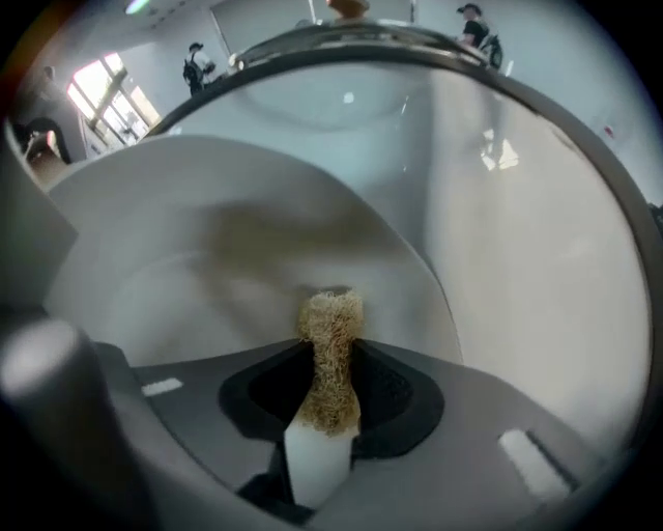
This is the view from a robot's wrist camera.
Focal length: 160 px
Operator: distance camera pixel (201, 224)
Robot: Approx. 10.6 centimeters
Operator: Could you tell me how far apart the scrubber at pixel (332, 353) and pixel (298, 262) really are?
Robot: Approx. 7.0 centimeters
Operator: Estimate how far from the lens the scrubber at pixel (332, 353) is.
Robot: Approx. 10.2 centimeters
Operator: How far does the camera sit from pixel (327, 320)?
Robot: Approx. 10.3 centimeters
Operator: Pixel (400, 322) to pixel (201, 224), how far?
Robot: Approx. 18.6 centimeters
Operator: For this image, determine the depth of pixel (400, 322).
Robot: Approx. 11.9 centimeters
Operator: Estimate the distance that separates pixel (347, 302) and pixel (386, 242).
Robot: Approx. 5.7 centimeters
